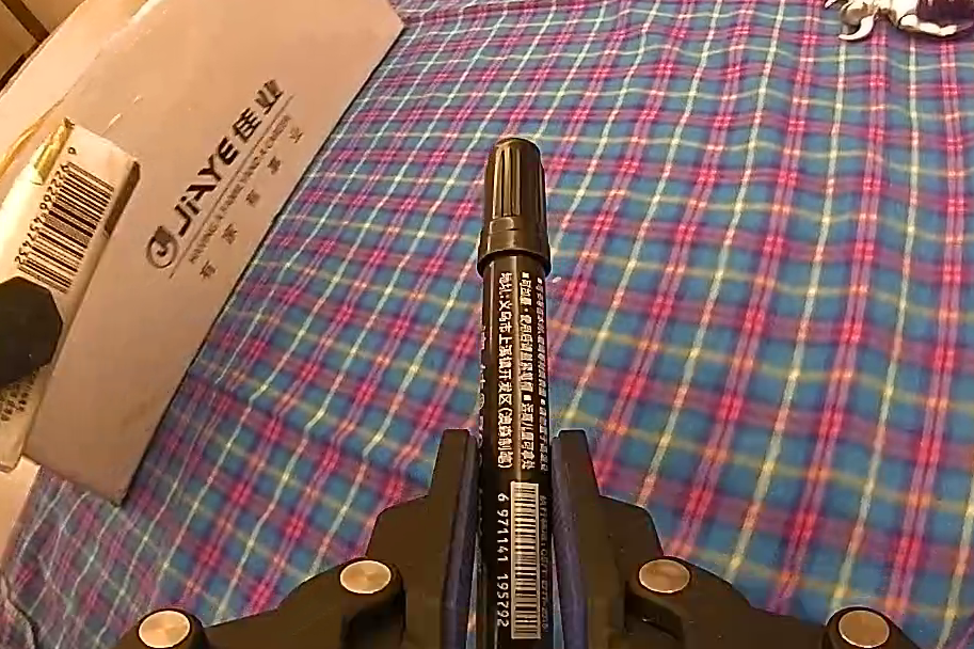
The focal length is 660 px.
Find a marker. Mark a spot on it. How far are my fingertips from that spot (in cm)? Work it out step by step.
Where the fingertips would meet: pixel (515, 461), depth: about 12.9 cm
Marker: pixel (513, 411), depth: about 12.0 cm
Ahead = object depth - fingertip depth = 12.0 - 12.9 = -0.9 cm
Right of the fingertips: about 0.0 cm
Down from the fingertips: about -1.2 cm
Total distance = sqrt(ahead^2 + right^2 + down^2) = sqrt((-0.9)^2 + 0.0^2 + (-1.2)^2) = 1.5 cm
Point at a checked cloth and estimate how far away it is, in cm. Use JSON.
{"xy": [884, 304], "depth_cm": 16.3}
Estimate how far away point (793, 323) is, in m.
0.172
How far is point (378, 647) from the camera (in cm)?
7.0
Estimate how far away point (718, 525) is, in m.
0.149
